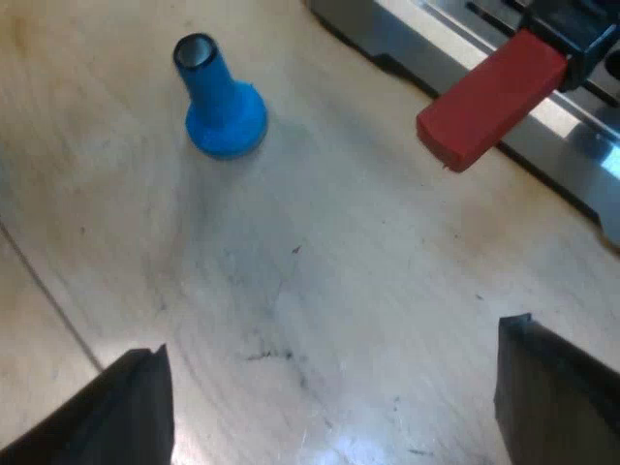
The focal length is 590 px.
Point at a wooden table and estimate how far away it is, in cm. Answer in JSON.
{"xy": [320, 436], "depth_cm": 30.1}
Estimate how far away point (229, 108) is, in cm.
34.6
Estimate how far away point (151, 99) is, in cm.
39.6
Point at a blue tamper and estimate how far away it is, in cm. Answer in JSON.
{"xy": [224, 102], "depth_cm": 34.0}
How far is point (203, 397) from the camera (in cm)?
31.6
